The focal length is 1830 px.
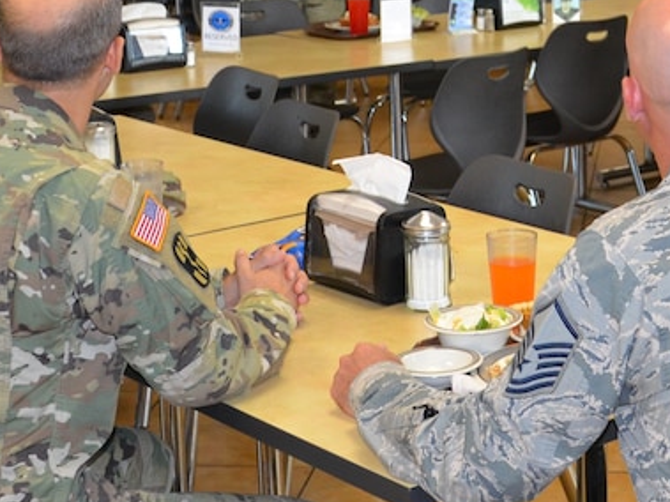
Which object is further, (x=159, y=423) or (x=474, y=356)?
(x=159, y=423)

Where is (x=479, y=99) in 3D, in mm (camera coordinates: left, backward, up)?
(-378, -4768, 396)

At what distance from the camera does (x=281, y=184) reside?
3.57 meters

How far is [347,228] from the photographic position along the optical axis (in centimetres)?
272

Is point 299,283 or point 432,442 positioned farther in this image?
point 299,283

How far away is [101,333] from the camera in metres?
2.19

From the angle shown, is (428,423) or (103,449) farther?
(103,449)

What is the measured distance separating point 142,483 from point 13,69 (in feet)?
1.84

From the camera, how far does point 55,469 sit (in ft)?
7.21

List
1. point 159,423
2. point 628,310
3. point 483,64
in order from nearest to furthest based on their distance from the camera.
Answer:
point 628,310 < point 159,423 < point 483,64

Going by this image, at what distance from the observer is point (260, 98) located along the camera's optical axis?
4300 millimetres

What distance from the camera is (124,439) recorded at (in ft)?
8.10

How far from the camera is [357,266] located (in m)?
2.72

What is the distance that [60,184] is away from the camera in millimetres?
2128

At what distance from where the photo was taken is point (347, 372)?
7.53 ft

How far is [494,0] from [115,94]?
61.5 inches

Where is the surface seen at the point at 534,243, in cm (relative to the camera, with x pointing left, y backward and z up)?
(-29, -262, 1)

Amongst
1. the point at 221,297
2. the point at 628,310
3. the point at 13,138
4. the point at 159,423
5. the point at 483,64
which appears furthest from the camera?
the point at 483,64

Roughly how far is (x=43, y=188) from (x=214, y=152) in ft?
5.86

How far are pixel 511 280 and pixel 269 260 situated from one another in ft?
1.16

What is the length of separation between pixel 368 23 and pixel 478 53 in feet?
1.54

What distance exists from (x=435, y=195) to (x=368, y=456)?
8.59ft

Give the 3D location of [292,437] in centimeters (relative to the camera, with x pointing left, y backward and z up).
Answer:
(5, -222, -22)
